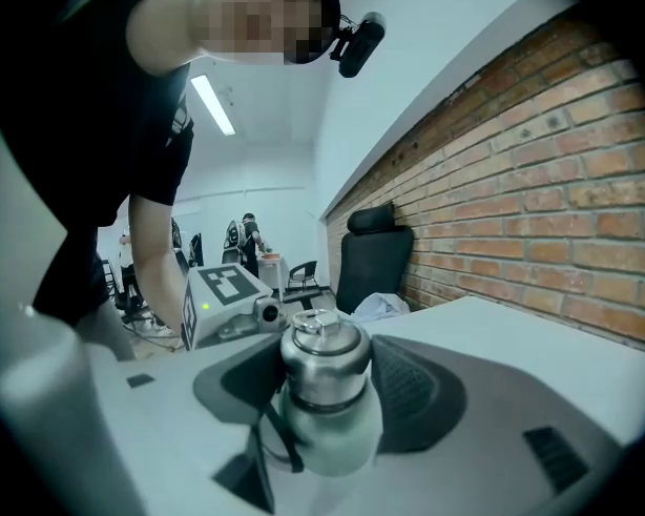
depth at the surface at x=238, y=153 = 9.1 feet
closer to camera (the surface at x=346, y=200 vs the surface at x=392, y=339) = The surface at x=392, y=339
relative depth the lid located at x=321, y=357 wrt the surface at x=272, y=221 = -9.6 feet
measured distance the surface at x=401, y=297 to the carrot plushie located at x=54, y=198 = Not in view
